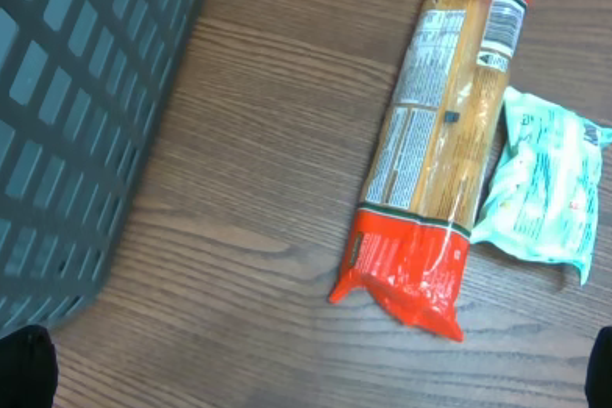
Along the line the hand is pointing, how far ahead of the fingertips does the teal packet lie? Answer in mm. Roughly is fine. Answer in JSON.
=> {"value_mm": 217}
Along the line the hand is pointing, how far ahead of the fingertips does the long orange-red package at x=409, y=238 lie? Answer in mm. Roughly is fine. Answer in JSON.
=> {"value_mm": 207}
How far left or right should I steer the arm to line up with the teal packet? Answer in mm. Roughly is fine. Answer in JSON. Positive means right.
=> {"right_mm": 148}
